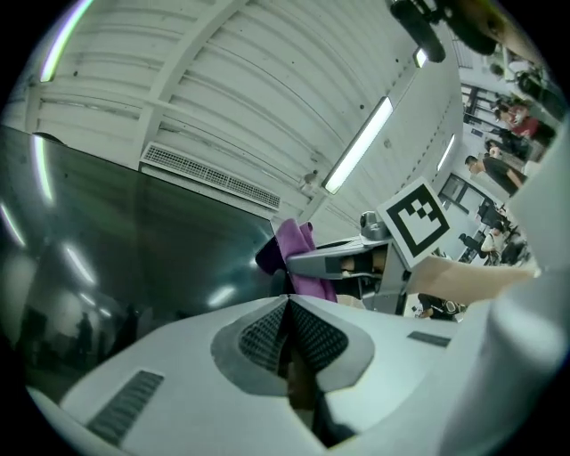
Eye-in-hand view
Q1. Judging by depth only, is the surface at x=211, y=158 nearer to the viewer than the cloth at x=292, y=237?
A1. No

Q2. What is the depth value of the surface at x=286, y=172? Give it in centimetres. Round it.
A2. 142 centimetres

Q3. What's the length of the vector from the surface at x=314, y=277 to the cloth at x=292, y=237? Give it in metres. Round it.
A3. 0.06 metres

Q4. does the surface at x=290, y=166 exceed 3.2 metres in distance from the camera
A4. No

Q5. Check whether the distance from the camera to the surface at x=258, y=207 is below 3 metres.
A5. Yes

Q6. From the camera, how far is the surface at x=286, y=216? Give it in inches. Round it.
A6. 71 inches

